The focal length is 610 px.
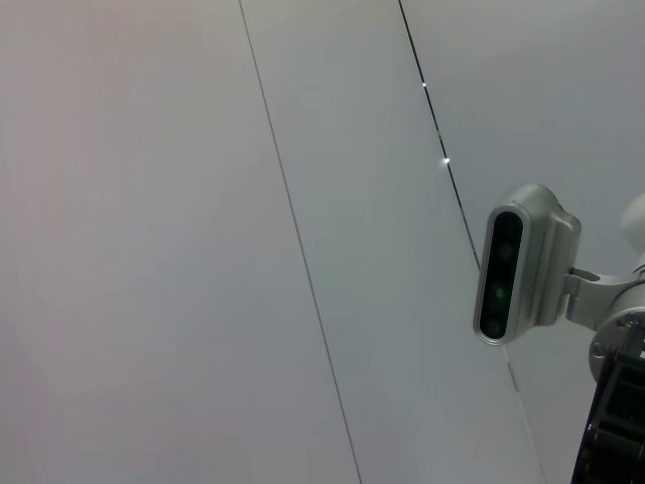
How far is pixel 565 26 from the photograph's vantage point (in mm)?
806

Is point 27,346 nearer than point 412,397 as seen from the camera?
Yes

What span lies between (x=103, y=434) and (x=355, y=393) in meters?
0.292

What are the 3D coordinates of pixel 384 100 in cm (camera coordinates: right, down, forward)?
(9.2, -19.3, 82.1)

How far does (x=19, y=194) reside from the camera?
445mm

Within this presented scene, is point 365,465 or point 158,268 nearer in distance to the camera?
point 158,268

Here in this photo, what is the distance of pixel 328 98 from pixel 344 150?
66 mm

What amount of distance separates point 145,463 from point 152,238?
17.7 cm

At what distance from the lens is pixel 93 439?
1.458ft

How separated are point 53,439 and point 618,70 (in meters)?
0.758

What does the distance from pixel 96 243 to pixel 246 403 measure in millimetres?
193

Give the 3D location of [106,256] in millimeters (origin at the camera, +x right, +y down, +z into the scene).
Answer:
(-163, 9, 481)

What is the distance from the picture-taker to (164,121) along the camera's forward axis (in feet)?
1.813

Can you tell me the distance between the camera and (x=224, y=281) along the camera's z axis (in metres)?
0.563

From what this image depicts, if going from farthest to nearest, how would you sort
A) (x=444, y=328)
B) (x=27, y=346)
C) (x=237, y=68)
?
(x=444, y=328) → (x=237, y=68) → (x=27, y=346)

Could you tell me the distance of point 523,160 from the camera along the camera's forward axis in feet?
2.844

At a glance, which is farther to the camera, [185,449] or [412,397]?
[412,397]

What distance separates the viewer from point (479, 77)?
2.888ft

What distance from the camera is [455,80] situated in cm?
89.9

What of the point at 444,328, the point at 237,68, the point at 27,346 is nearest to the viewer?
the point at 27,346

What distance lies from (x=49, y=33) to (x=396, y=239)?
0.459m

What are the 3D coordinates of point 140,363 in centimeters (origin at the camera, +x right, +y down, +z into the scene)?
(-13.7, 9.3, 48.3)

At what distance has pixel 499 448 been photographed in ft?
2.804
